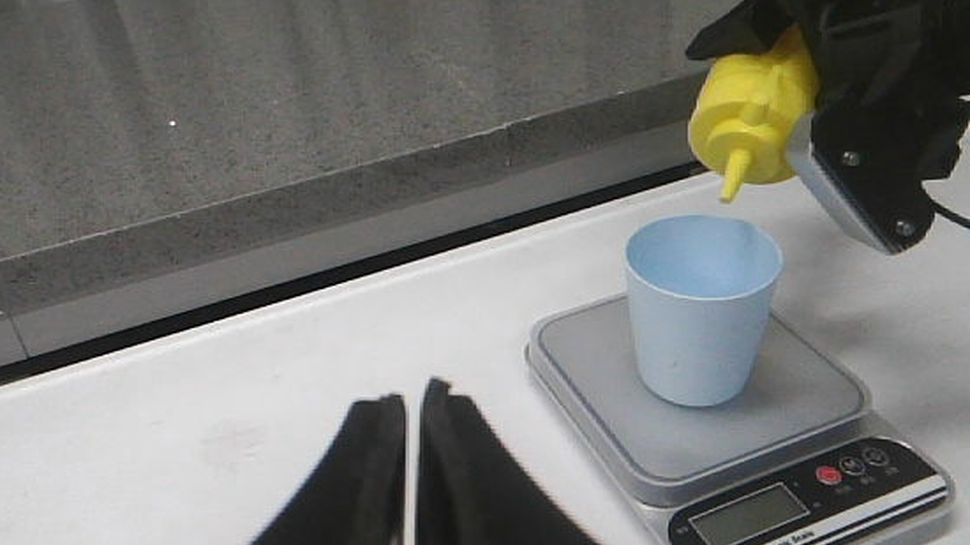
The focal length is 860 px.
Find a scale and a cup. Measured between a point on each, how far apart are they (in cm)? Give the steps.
Scale: at (783, 485), depth ≈ 43.6 cm
Cup: at (701, 274), depth ≈ 47.4 cm
Difference in the image plane ≈ 10.8 cm
Depth difference = 47.4 - 43.6 = 3.8 cm
Total distance = sqrt(difference in the image plane^2 + depth difference^2) = sqrt(10.8^2 + 3.8^2) = 11.4 cm
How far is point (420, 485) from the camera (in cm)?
12.4
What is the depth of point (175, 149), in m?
0.677
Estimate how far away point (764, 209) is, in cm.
68.3
